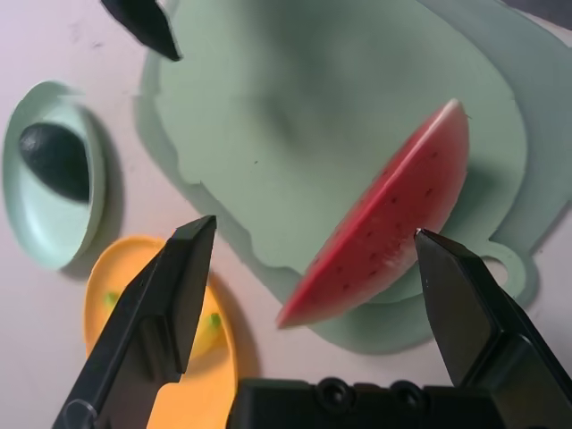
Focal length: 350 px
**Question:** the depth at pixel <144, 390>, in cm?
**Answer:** approximately 7.9cm

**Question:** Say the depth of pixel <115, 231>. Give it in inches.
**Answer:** approximately 13.8in

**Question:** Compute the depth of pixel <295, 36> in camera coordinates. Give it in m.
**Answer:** approximately 0.246m

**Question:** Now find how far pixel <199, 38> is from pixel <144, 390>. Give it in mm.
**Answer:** approximately 283mm

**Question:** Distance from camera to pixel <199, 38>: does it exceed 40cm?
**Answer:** no

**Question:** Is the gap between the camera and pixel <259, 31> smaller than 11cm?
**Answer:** no

